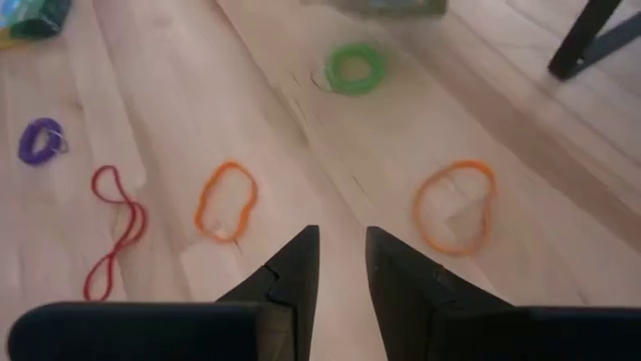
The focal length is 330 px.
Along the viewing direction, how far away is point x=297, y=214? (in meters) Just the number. 0.240
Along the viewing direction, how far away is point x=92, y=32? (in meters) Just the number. 0.393
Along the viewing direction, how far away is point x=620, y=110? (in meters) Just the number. 0.211
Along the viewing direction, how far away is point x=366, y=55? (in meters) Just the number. 0.275
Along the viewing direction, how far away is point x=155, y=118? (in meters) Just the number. 0.313
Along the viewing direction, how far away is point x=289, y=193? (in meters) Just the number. 0.248
